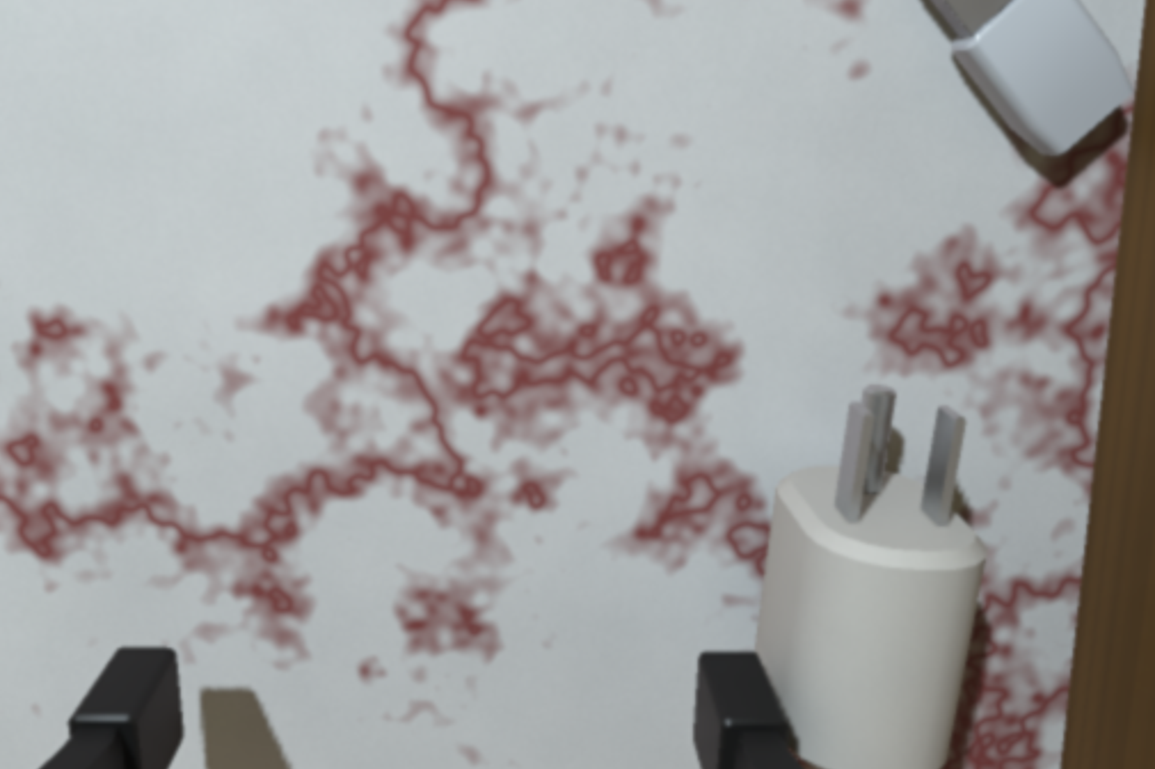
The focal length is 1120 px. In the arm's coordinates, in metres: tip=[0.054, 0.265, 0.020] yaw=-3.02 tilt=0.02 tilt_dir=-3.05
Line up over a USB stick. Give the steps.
USB stick: pixel (1023, 35)
Spot straight below the gripper: (443, 633)
Offset right in the picture ≈ 0.081 m
Offset up in the picture ≈ 0.097 m
Picture right, in the arm's axes = (cos(yaw), sin(yaw)) = (cos(-3.02), sin(-3.02)) = (-0.993, -0.121)
Picture up, in the arm's axes = (-sin(yaw), cos(yaw)) = (0.121, -0.993)
Move = offset right * picture right + offset up * picture up = 0.081 * (-0.993, -0.121) + 0.097 * (0.121, -0.993) = (-0.069, -0.106) m
Target = tip + move = (0.054, 0.265) + (-0.069, -0.106) = (-0.015, 0.159) m
Length of the move = sqrt((-0.069)^2 + (-0.106)^2) = 0.126 m
Lined up before moving (within 0.02 m)? 0.126 >= 0.02, so no
